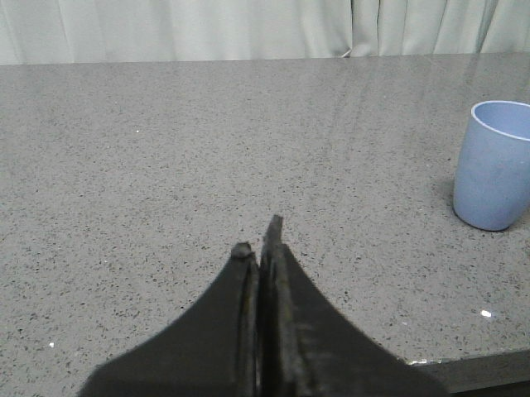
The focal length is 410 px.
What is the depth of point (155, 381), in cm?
5.5
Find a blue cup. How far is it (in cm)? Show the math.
Location: (495, 170)
Opposite edges: (491, 101), (491, 231)
Size in the image = 231 - 101 = 130 px
Real size ≈ 12.0 cm
Distance = focal length · real size / size in the image = 410 · 12.0 / 130 = 37.8 cm
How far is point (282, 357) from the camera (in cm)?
7.0
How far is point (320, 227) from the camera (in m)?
0.389
